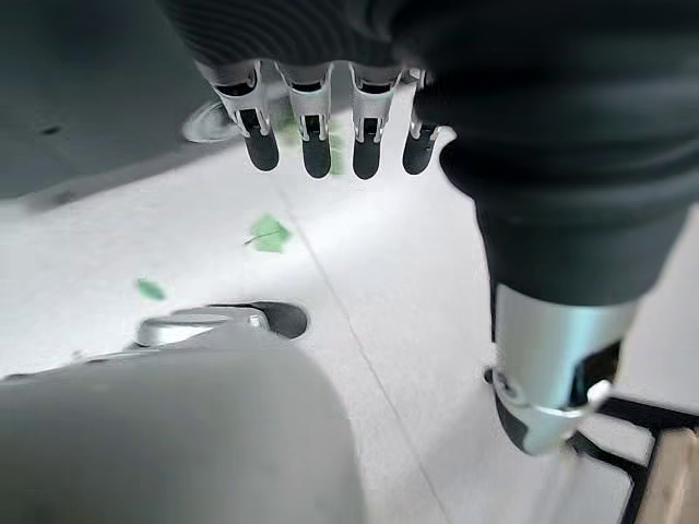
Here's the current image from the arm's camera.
Query: Which is further off, pixel column 216, row 34 or pixel column 70, row 418?
Result: pixel column 70, row 418
Query: Pixel column 642, row 243 is how far from the camera? In millimeters, please. Leave out the unit.
Result: 61
Query: what is distance of pixel column 144, row 251 to the camera
In millimeters, please. Leave out the unit.
Result: 594
